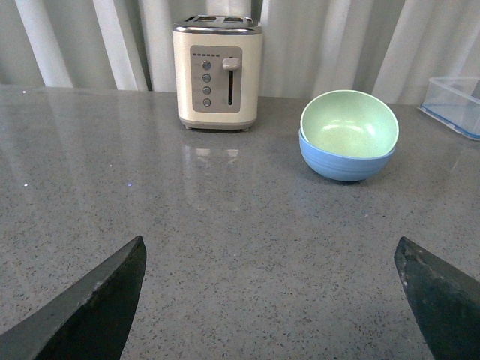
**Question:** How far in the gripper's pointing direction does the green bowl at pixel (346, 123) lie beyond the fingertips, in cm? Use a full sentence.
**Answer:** For the fingertips to be even with the green bowl at pixel (346, 123), the arm must advance 37.9 cm.

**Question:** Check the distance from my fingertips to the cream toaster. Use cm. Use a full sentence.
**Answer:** The straight-line distance between the gripper tips and the cream toaster is 44.4 cm.

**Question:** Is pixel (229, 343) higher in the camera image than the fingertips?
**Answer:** No.

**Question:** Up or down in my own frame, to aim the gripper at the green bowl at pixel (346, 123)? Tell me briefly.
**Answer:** Shift down.

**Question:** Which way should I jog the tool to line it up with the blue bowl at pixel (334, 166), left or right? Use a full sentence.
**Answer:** The lateral correction needed for the blue bowl at pixel (334, 166) is to the right.

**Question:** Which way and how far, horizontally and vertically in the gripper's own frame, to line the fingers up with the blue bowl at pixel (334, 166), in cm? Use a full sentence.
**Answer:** It's 11.5 cm to the right and 10.7 cm down in the gripper's frame.

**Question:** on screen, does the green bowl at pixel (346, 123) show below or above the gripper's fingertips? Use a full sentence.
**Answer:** In the picture, the green bowl at pixel (346, 123) is above the gripper's fingertips.

